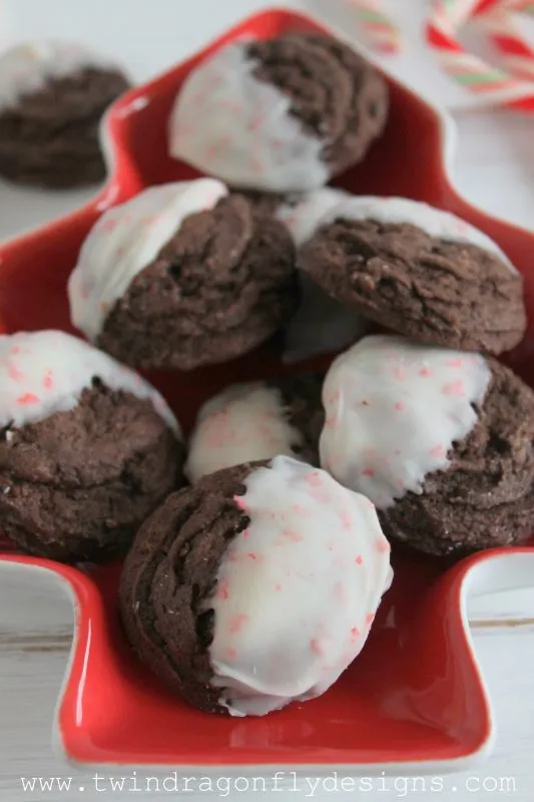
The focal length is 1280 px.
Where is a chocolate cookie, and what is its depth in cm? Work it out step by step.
Location: (284, 572)
Edges: (139, 657), (374, 512)
Size in pixels = sqrt((374 - 139)^2 + (657 - 512)^2) = 276 px
Real size ≈ 5.2 cm
Depth = focal length * real size / size in pixels = 1280 * 5.2 / 276 = 24.1 cm
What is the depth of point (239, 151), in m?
0.318
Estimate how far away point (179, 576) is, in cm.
24.5
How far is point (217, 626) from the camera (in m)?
0.238
